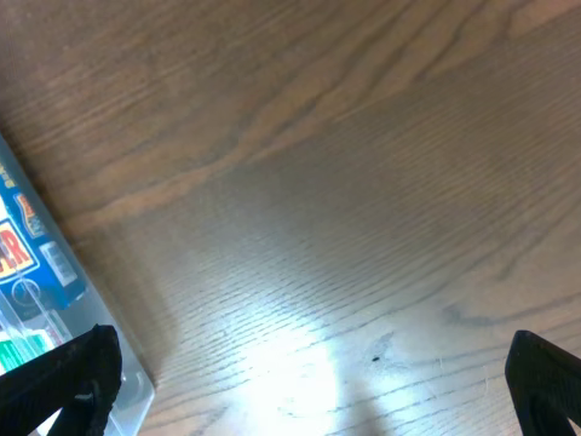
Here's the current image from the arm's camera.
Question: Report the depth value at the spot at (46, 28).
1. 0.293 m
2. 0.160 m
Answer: 1

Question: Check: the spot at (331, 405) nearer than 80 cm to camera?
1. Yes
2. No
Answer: 1

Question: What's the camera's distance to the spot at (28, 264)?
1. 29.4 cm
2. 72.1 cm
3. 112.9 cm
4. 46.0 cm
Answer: 1

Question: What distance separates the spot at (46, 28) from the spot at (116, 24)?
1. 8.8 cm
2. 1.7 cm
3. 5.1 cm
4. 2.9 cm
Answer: 3

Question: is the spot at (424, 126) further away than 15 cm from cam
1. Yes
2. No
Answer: 1

